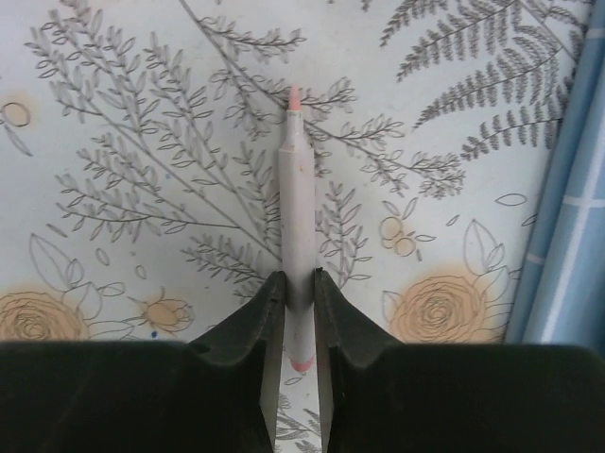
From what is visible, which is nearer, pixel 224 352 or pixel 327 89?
pixel 224 352

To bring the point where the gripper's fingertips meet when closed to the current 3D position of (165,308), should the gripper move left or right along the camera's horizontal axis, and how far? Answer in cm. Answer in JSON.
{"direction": "left", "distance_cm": 5.6}

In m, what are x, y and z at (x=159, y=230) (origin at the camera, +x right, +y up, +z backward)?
(-0.055, 0.000, -0.142)

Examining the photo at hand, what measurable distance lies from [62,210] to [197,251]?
51mm

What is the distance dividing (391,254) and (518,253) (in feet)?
0.178

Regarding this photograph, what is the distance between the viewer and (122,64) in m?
0.122

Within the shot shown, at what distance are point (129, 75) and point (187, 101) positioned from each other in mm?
20

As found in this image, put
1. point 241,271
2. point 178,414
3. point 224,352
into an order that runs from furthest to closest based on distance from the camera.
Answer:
point 241,271 > point 224,352 > point 178,414

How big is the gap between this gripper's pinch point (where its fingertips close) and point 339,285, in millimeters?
18

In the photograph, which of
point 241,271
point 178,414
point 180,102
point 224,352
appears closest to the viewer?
point 178,414

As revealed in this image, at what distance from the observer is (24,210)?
0.137m

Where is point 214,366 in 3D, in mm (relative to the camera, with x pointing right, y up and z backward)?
(-10, -16, -43)

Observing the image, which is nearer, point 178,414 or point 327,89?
point 178,414

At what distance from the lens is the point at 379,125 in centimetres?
13.4

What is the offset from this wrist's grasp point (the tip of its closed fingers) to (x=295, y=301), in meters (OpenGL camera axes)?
(-0.002, -0.009, -0.001)

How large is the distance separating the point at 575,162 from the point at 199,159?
133 millimetres

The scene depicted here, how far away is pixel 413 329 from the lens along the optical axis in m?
0.165

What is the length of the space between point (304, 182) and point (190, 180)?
4.2 cm

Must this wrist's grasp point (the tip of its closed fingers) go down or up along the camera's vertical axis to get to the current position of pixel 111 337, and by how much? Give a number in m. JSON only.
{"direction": "down", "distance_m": 0.026}

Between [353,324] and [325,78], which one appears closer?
[353,324]

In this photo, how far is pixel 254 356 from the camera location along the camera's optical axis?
65 mm

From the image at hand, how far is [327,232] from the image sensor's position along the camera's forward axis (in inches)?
5.78

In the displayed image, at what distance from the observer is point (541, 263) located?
0.482ft

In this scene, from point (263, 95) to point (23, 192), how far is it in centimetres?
9.5

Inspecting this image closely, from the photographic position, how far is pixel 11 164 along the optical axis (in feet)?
0.429

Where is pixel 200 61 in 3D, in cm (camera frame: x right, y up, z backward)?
(-3.4, 5.7, -12.3)

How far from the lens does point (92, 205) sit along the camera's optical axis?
138mm
